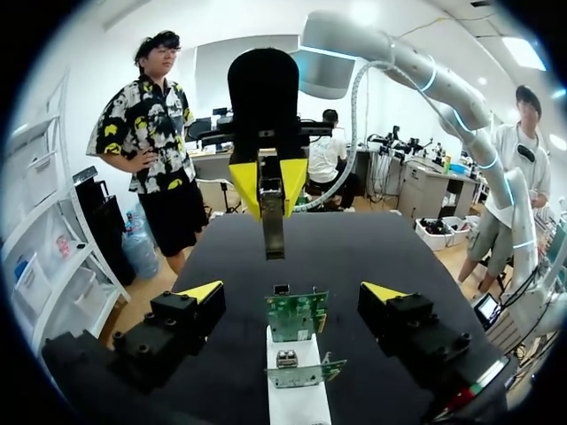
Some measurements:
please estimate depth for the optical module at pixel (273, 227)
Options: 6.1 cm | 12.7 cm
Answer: 12.7 cm
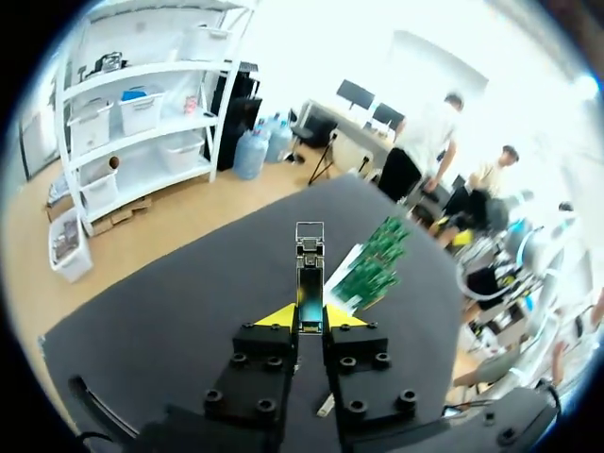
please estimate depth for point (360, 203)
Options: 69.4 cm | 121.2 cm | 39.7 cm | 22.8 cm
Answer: 69.4 cm
